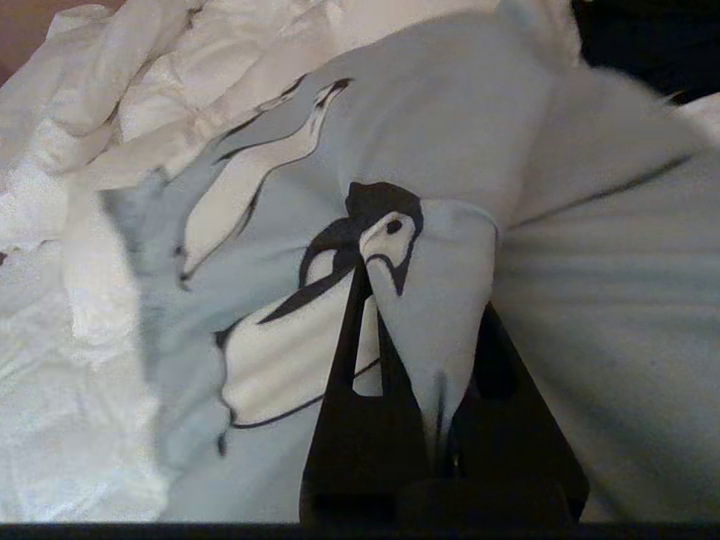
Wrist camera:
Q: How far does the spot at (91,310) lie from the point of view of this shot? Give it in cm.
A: Roughly 95.4 cm
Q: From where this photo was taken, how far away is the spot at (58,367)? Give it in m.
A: Roughly 1.018 m
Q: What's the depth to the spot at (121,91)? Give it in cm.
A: Roughly 118.8 cm
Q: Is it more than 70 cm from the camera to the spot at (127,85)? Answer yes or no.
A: Yes
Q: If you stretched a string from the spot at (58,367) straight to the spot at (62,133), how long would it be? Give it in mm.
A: Roughly 510 mm
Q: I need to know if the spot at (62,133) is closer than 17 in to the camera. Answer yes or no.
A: No
